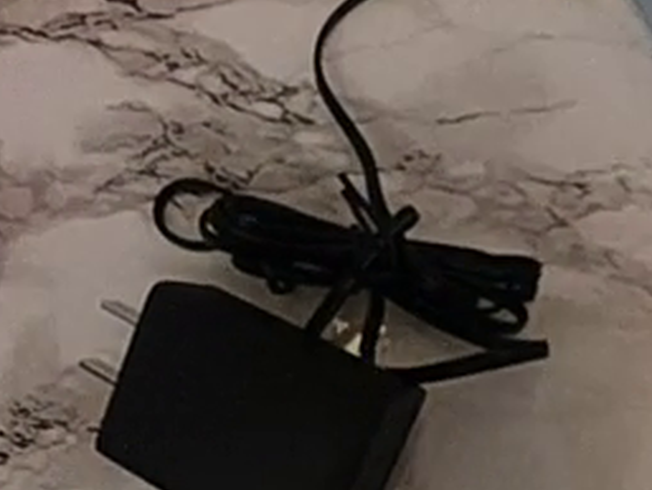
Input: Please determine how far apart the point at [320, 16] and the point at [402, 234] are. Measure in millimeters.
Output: about 70 millimeters
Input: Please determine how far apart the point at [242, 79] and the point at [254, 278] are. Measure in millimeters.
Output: about 50 millimeters
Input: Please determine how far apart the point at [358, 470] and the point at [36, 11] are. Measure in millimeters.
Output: about 149 millimeters
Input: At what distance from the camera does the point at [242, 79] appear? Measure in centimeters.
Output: about 20.5 centimeters
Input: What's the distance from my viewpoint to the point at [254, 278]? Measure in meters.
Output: about 0.185 meters
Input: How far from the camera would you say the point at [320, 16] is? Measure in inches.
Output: about 8.2 inches
